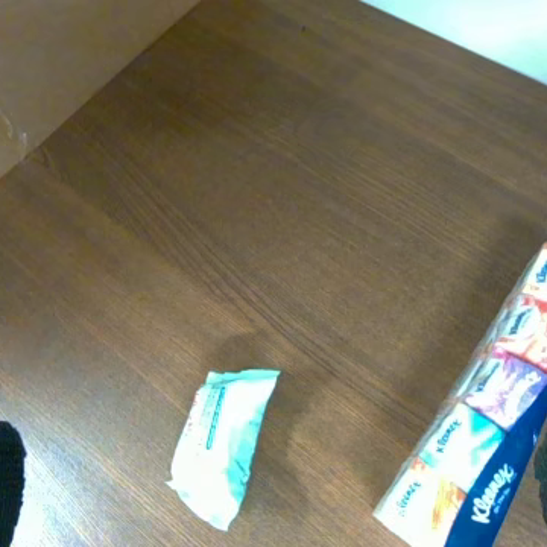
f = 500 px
(1) From the camera's view, is the claim 'the long Kleenex tissue pack at (444, 503) is not left of the small white-and-teal wipes pack at (218, 439)' mistaken?
Solution: no
(2) If grasping right here misses the long Kleenex tissue pack at (444, 503), should the retry be further to the left or right in the camera view?
Solution: right
